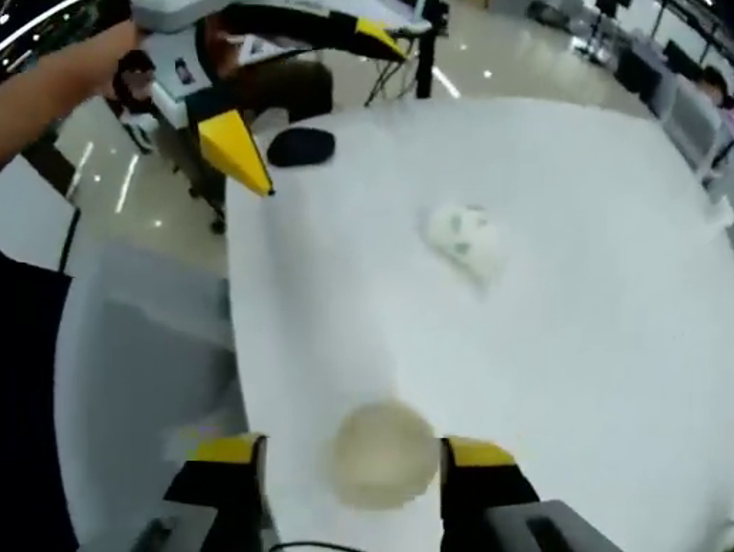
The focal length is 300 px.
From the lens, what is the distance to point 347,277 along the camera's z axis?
32.2 centimetres

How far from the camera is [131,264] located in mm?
232

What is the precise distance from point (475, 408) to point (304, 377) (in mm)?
171

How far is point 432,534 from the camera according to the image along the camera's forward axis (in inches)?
8.11

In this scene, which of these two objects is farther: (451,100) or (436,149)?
(451,100)

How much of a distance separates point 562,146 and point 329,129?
0.401m

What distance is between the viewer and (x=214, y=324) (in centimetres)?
30.9

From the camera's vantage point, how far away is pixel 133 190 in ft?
4.815

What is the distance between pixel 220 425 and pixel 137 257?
198 mm

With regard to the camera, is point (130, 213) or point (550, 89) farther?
point (550, 89)

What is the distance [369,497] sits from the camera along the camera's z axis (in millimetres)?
150

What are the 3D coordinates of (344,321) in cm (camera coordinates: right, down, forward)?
(-2.3, 4.6, 30.1)

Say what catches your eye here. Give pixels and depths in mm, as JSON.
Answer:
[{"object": "cream paper cup", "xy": [381, 454], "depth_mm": 161}]

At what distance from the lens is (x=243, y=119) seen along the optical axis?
131mm

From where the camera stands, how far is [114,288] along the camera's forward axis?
0.683 feet

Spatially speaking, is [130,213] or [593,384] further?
[130,213]

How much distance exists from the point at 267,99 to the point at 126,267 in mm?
769

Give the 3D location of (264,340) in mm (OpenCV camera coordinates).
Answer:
(-105, 65, 294)
